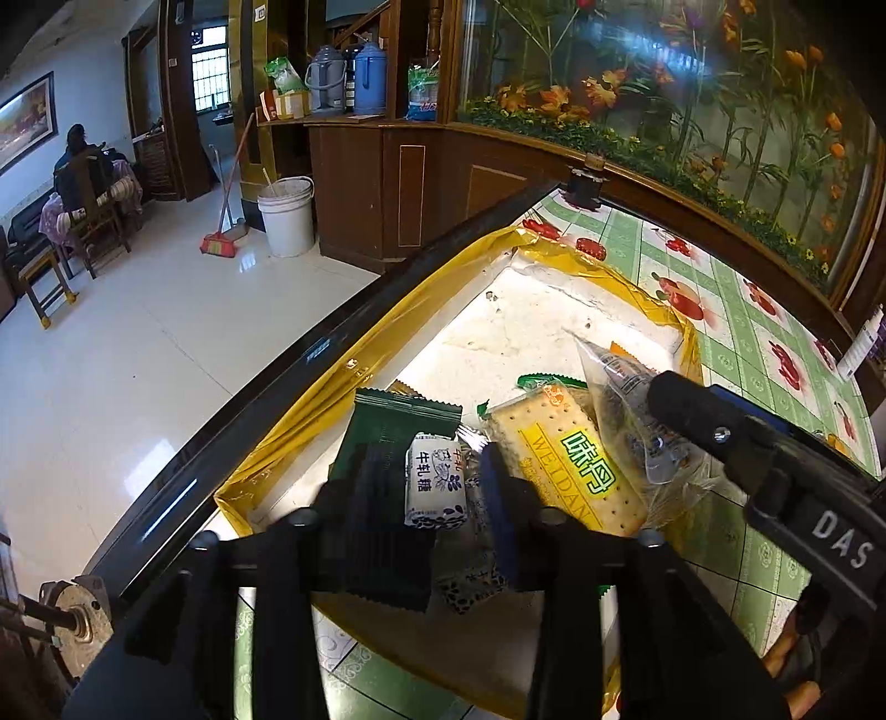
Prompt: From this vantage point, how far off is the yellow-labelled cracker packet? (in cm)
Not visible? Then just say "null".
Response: 14.0cm.

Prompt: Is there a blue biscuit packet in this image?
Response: No.

